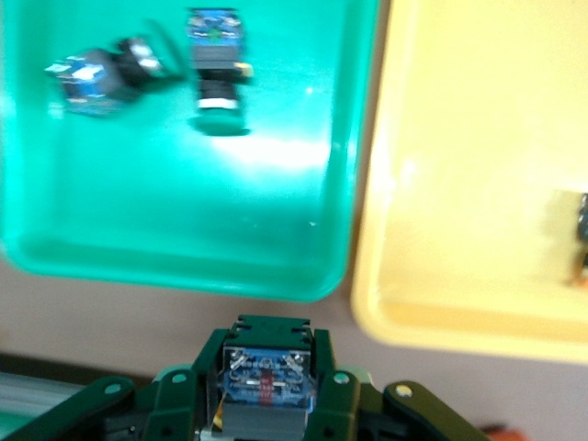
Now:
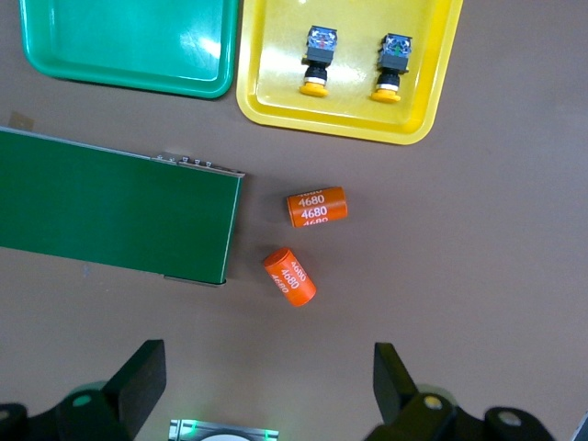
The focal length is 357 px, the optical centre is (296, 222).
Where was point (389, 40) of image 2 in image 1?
out of view
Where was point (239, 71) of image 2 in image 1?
[359, 260]
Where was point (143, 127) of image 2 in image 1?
[185, 340]
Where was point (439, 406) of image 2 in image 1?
on the gripper
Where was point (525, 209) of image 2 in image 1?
out of view
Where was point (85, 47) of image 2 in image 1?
[99, 219]
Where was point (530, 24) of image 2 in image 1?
out of view
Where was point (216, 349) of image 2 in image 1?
out of view
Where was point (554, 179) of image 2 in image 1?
out of view
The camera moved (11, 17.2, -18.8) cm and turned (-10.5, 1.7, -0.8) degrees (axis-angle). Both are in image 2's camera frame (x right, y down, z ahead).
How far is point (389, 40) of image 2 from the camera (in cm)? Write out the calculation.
Match in image 1: out of view, so can't triangulate
Depth ≈ 44.8 cm
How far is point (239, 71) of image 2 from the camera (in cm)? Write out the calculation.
Match in image 1: (359, 260)
Lens distortion: small
Corrected for the turn = (359, 260) rotated by (10.5, -1.7, 0.8) degrees = (348, 195)
Disparity in y = 195 - 71 = 124 px
Pixels from centre = 195 - 222 = -27 px
Depth = (focal length · move down - pixels from centre · move ahead) / disparity = (357 · 17.2 - (-27) · (-18.8)) / 124 = (6140.4 - 507.6) / 124 = 5632.8 / 124 = 45.4 cm
